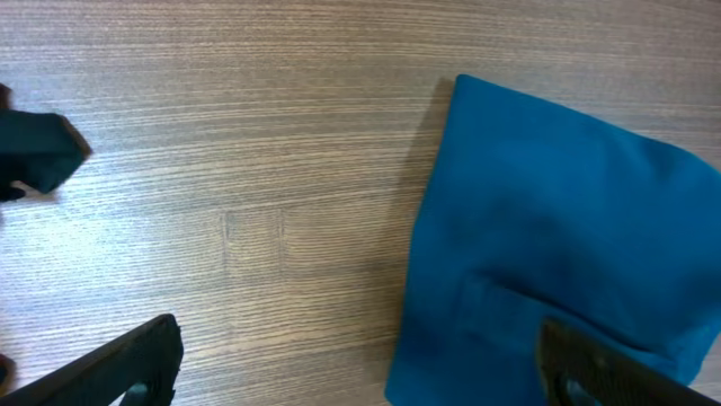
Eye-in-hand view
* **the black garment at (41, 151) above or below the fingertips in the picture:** above
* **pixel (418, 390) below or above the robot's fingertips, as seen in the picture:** below
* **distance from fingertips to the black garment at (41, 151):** 22.1 centimeters
